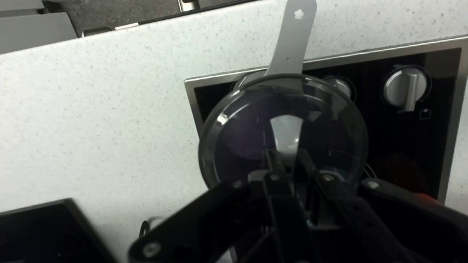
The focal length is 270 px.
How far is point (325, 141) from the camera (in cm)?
17.6
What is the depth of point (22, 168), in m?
0.42
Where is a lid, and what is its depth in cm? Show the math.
Location: (286, 112)
Edges: (201, 132), (365, 126)
Size in the image = √((365 - 201)² + (132 - 126)²) = 164 px
Actual size ≈ 10.8 cm
Depth = focal length × actual size / size in the image = 270 × 10.8 / 164 = 17.8 cm
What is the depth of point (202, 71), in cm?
31.1
